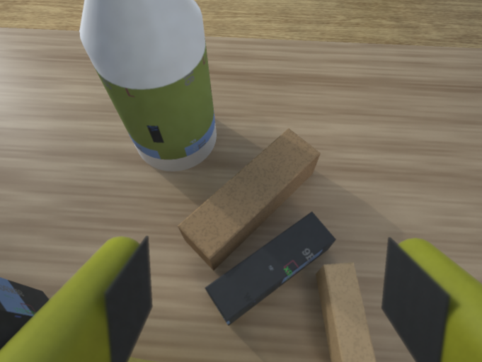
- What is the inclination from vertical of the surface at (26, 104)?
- ~90 deg.
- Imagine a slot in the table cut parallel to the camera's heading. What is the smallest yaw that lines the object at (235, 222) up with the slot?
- ~46 deg.
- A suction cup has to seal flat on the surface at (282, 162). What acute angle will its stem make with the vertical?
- ~0 deg.
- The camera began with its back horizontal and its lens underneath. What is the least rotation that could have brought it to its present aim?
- ~26 deg.
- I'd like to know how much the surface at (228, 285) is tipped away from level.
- ~0 deg.
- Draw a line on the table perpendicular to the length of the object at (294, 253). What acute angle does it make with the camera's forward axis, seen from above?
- ~35 deg.
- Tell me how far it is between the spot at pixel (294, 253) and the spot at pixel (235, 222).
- ~0.034 metres.
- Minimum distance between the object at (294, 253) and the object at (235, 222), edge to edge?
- ~0.009 metres.
